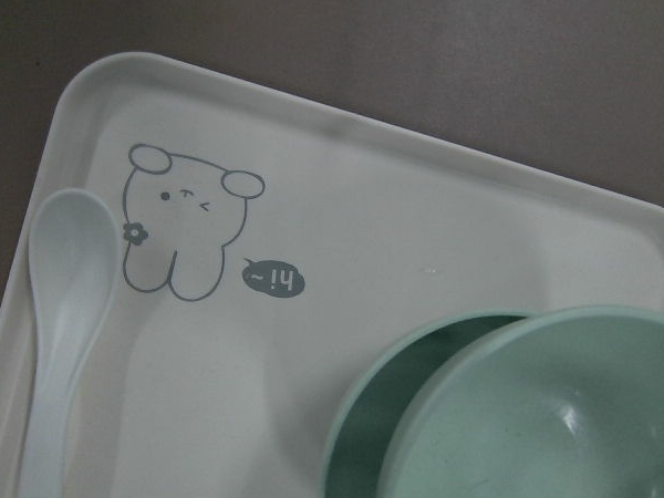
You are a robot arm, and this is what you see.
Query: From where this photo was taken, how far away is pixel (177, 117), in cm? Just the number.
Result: 22.9
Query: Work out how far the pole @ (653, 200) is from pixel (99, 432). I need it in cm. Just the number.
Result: not in the image
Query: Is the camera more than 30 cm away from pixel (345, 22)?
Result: nope
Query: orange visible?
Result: nope
